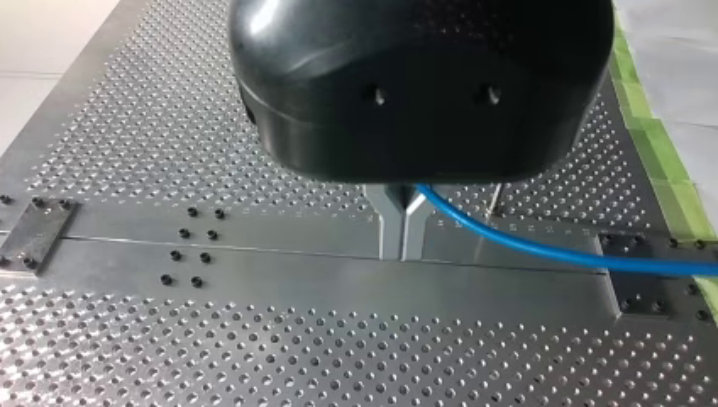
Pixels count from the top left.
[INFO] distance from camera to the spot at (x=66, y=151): 63 cm.
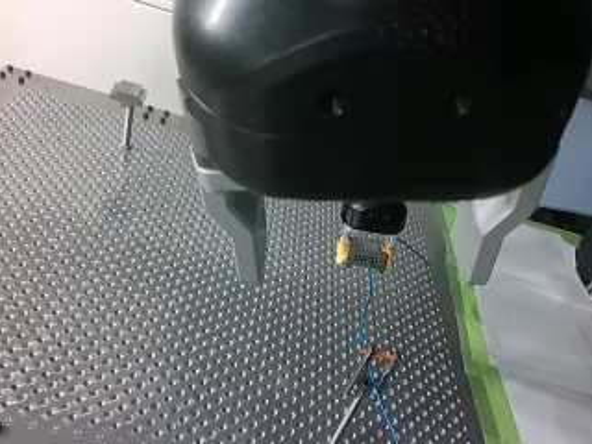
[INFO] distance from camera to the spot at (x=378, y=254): 63 cm.
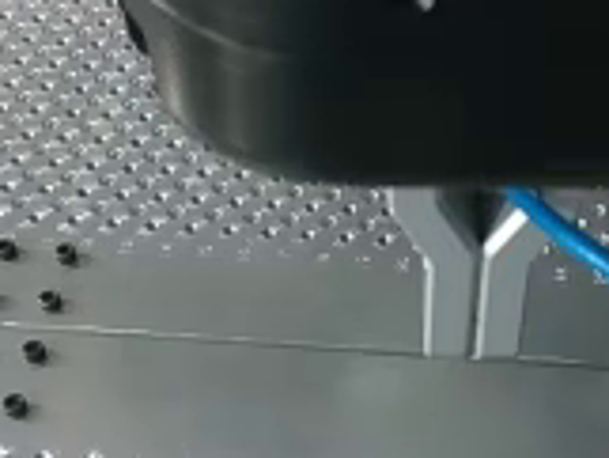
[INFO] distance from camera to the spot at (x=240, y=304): 56 cm.
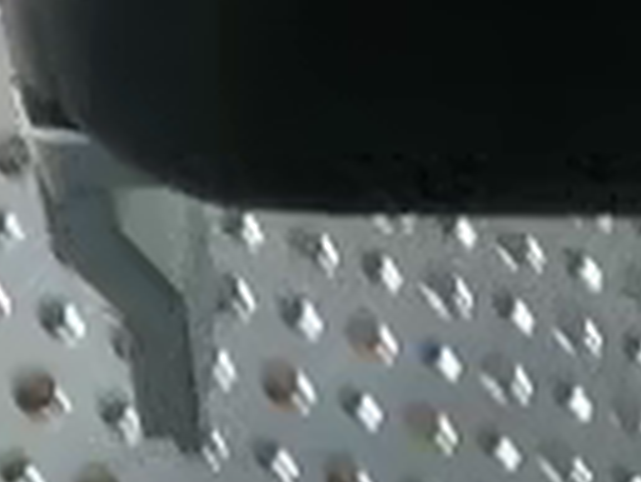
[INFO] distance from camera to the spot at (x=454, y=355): 29 cm.
